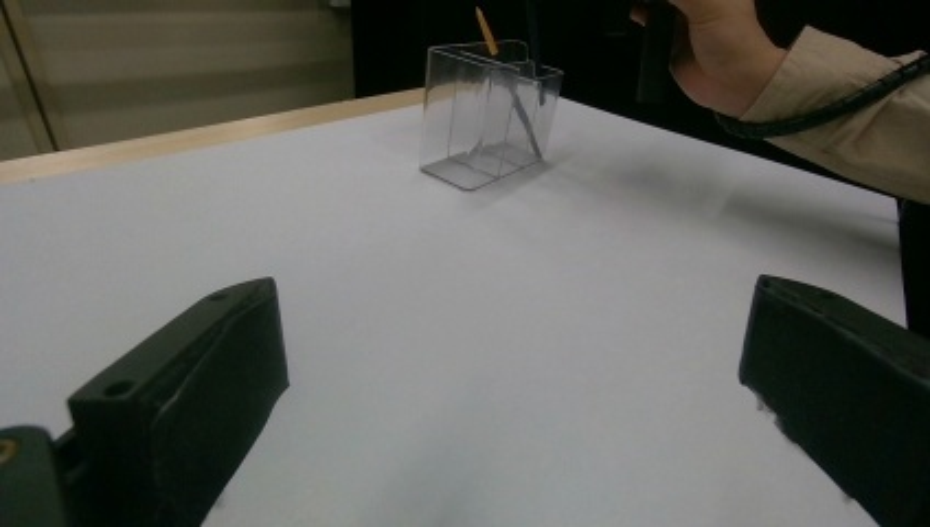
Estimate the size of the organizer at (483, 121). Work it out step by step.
True size ≈ 10.2 cm
Edge pixels: (484, 185), (494, 56)
Size in pixels = √((494 − 484)² + (185 − 56)²) = 129 px
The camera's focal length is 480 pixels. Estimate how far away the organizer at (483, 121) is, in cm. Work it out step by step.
Depth = focal length × true size / size in pixels = 480 × 10.2 / 129 = 38.0 cm
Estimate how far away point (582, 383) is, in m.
0.233
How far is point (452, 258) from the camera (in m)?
0.309
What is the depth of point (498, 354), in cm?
24.1
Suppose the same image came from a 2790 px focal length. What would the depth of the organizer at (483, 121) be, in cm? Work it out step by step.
Depth = focal length × true size / size in pixels = 2790 × 10.2 / 129 = 220.6 cm
